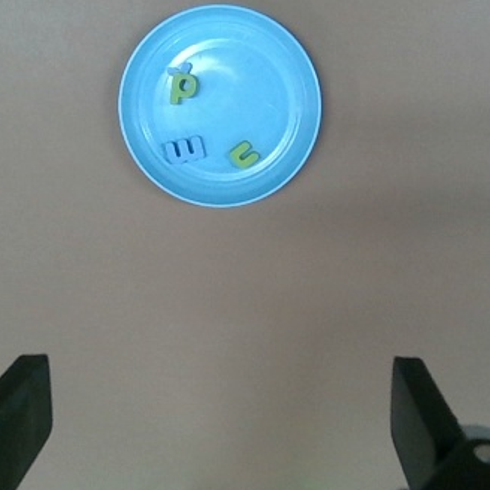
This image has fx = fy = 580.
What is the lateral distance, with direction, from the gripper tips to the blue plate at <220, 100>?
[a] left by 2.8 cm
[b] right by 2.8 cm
a
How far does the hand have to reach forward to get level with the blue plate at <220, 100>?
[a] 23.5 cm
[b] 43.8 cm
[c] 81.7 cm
b
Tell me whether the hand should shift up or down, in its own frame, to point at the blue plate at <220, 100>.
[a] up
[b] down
a
